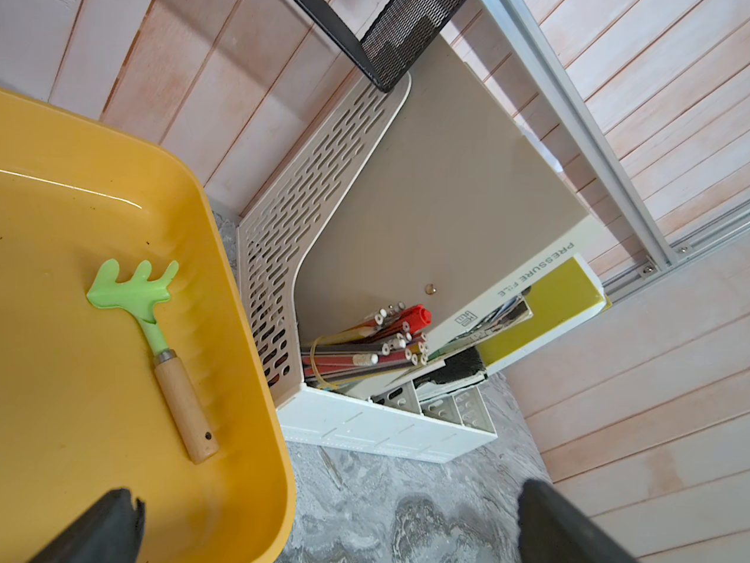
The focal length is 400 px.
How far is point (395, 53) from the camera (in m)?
0.334
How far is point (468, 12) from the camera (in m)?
0.445
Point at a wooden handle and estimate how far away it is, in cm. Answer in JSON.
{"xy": [200, 440], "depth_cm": 30.3}
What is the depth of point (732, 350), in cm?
65.0
